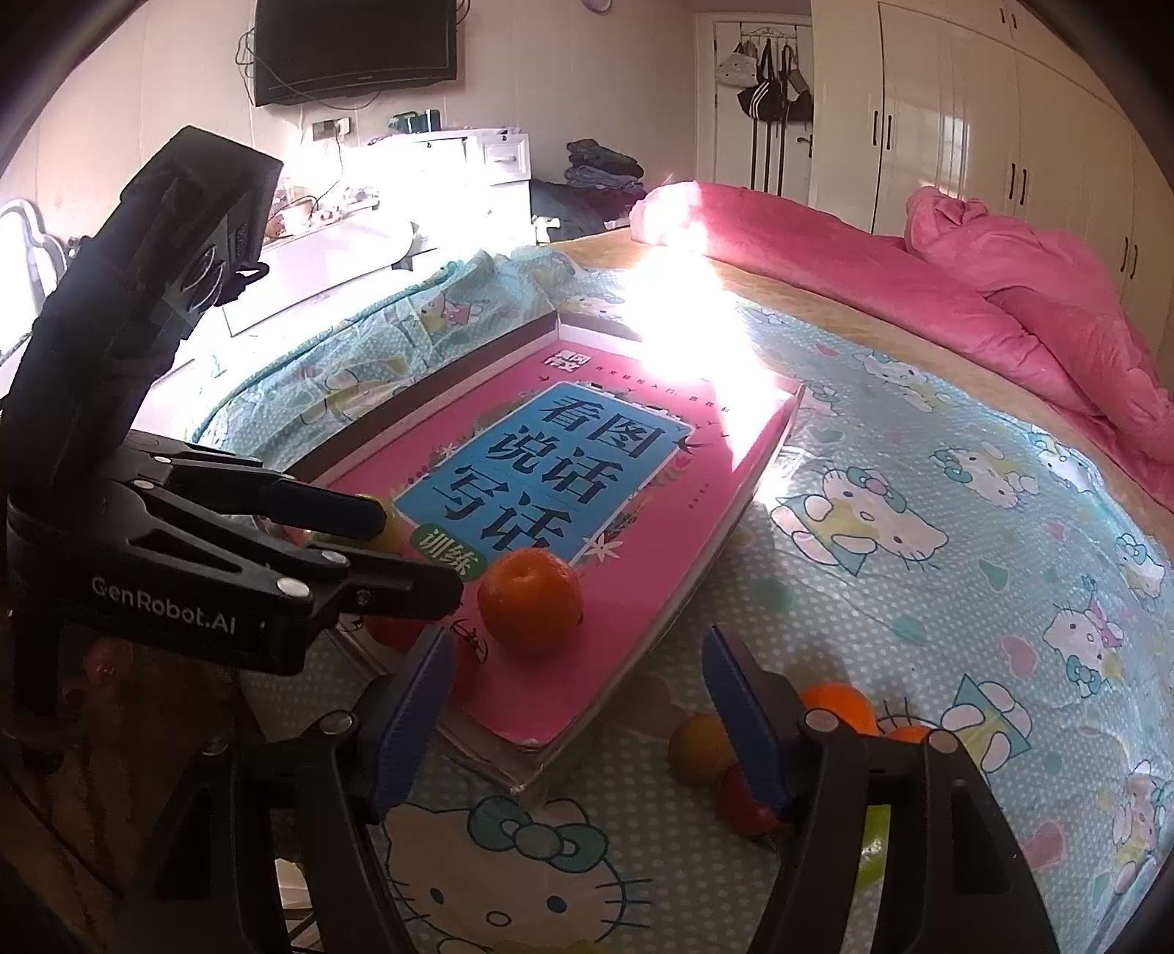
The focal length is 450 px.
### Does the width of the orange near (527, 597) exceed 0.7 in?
yes

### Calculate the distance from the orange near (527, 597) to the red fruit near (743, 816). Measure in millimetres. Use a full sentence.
The real-world distance between the orange near (527, 597) and the red fruit near (743, 816) is approximately 113 mm.

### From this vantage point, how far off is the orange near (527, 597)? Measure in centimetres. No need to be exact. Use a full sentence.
Measured from the camera, the orange near (527, 597) is 16 cm away.

